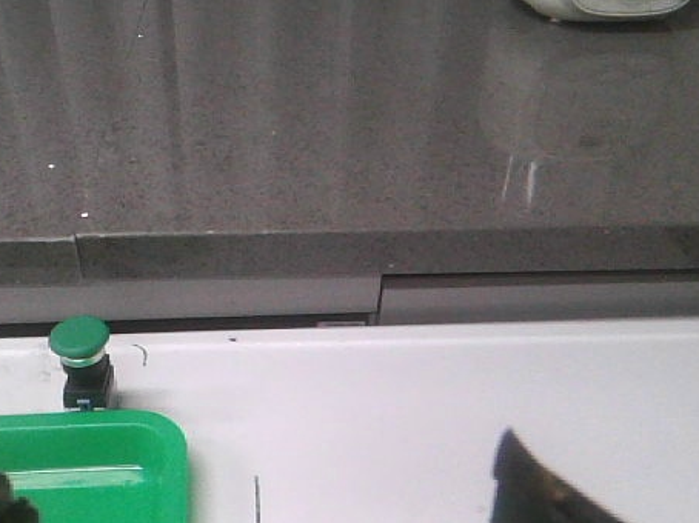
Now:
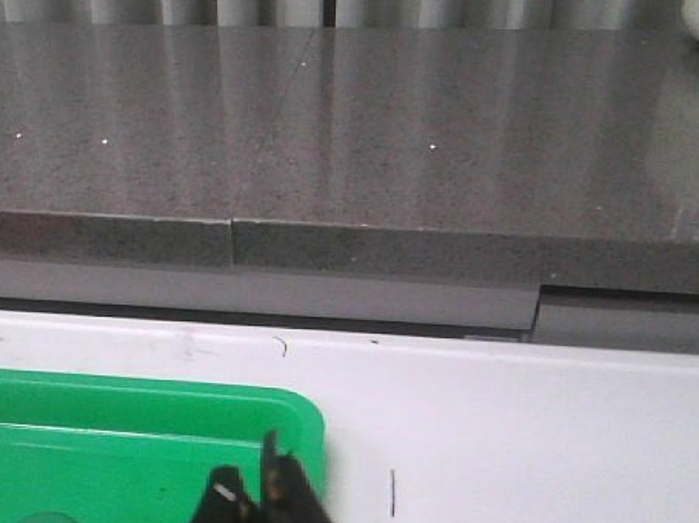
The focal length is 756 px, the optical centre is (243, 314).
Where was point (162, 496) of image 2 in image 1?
out of view
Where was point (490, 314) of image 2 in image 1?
[338, 302]
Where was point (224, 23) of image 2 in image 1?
out of view
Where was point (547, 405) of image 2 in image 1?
[394, 390]
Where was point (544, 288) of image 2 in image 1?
[384, 276]
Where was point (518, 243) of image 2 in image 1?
[357, 239]
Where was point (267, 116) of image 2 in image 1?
[105, 103]
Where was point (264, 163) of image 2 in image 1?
[105, 163]
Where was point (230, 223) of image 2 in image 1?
[73, 240]
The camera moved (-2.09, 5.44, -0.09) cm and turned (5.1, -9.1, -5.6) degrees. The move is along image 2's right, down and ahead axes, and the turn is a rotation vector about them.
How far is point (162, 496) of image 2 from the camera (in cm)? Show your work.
In image 1: out of view, so can't triangulate
Estimated depth ≈ 44.7 cm
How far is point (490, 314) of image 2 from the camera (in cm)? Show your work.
In image 1: (338, 302)
Lens distortion: small
Corrected for the turn = (338, 302) rotated by (-5.1, 9.1, 5.6) degrees = (461, 386)
Parallax in y = 386 − 314 = 72 px
Pixels from centre = 386 − 314 = 72 px
Depth = (focal length × move down − pixels from centre × move ahead) / parallax = (756 × 5.44 − 72 × (-0.09)) / 72 = (4112.64 − (-6.48)) / 72 = 4119.12 / 72 = 57.2 cm
